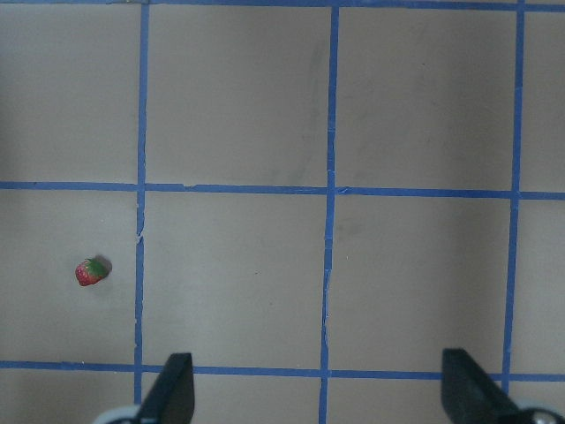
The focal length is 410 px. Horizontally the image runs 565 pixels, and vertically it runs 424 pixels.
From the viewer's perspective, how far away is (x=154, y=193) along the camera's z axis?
0.530 metres

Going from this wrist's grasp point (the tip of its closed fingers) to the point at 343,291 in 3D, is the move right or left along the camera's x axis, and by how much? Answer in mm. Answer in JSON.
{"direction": "right", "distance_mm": 66}

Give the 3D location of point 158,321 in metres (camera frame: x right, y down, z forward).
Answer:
(-0.163, 0.141, 0.535)

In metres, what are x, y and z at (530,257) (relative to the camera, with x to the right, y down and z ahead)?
(0.320, 0.057, 0.529)

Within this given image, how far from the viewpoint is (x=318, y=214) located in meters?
0.530

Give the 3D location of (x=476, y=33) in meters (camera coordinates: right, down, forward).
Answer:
(0.246, -0.231, 0.520)

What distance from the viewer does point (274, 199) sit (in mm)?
529

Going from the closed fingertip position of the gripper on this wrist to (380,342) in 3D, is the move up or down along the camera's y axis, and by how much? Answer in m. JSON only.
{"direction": "down", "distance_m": 0.110}

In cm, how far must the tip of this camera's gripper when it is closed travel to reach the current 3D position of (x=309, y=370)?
40.3

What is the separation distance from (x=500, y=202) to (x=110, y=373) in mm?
555

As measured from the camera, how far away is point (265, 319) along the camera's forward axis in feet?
1.751

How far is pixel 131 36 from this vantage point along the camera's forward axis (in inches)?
20.63

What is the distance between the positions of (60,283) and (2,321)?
3.70 inches

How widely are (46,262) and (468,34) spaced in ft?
2.033

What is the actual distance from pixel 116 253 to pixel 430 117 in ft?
1.449

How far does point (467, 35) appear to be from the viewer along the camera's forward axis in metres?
0.520

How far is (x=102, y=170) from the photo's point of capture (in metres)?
0.530

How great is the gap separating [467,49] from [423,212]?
216 millimetres

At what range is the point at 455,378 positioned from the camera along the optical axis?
134 millimetres

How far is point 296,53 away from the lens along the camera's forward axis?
1.717 feet

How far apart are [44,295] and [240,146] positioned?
12.72 inches

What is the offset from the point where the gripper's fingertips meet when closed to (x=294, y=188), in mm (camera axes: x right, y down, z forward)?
(2, -90, 369)
